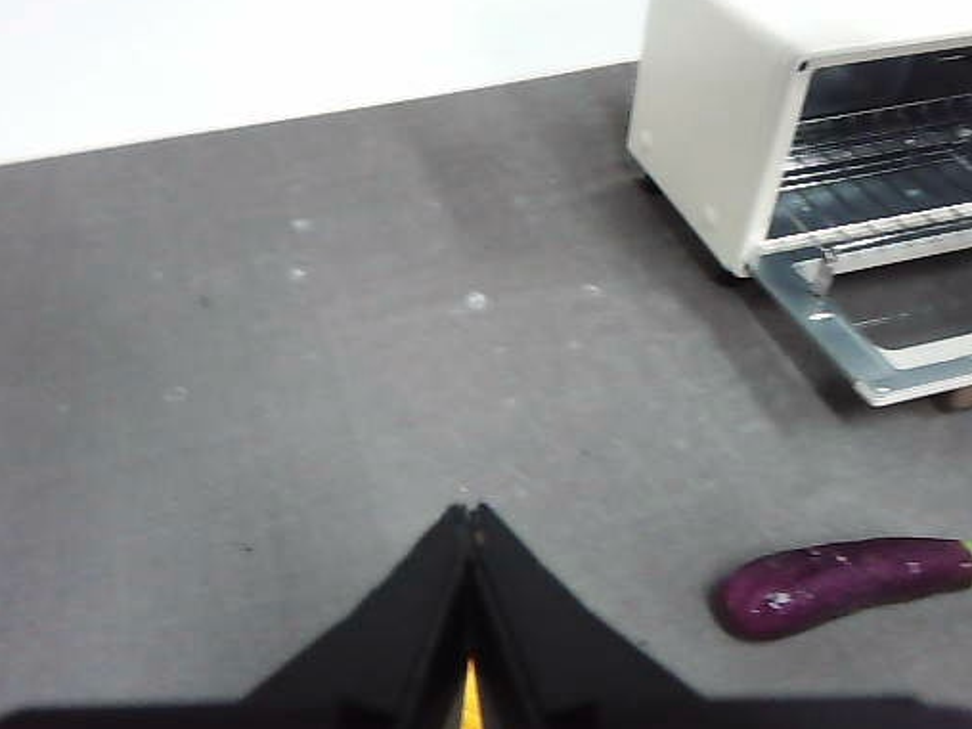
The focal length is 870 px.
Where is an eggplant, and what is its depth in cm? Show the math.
Pixel: (852, 582)
Edges: (846, 543), (864, 609)
Apparent size = sqrt((864 - 846)**2 + (609 - 543)**2) = 68 px
Physical size ~ 3.5 cm
Distance = focal length * physical size / apparent size = 870 * 3.5 / 68 = 44.8 cm
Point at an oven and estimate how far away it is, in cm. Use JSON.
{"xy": [722, 87], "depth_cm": 62.2}
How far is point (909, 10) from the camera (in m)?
0.572
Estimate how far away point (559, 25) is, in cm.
93.5
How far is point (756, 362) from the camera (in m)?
0.625
